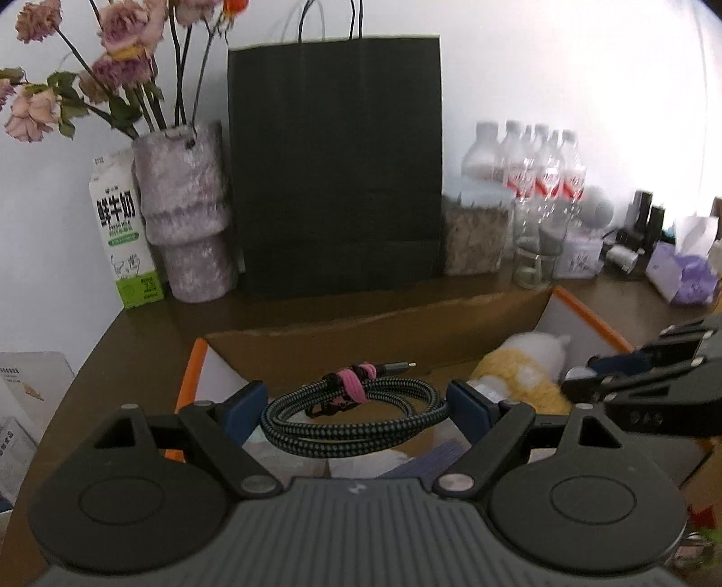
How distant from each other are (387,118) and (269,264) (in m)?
0.231

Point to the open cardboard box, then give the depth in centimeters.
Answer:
(361, 325), 26.7 centimeters

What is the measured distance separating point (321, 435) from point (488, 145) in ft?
1.678

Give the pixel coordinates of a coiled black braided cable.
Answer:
[342, 428]

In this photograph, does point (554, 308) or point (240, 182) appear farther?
point (240, 182)

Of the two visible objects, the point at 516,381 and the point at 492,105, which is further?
the point at 492,105

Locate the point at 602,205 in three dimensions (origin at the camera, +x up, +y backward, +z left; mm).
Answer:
(175, -474, -442)

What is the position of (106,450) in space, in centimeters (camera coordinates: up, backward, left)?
(-3.5, -5.7, 6.0)

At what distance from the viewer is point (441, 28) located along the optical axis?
37.1 centimetres

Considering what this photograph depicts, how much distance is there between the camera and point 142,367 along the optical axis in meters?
0.320

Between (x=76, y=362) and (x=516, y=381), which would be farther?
(x=76, y=362)

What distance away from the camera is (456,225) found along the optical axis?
0.425 metres

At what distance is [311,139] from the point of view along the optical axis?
353 millimetres

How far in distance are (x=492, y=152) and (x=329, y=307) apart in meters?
0.351

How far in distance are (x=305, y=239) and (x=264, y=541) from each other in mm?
388

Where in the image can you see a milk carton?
[123, 230]

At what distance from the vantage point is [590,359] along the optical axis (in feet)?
0.772

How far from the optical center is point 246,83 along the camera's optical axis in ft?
1.023

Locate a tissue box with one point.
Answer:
[681, 270]

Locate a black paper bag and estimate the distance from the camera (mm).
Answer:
[334, 171], 373 mm

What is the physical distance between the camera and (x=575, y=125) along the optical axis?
0.458m

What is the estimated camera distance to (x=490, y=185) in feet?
1.460
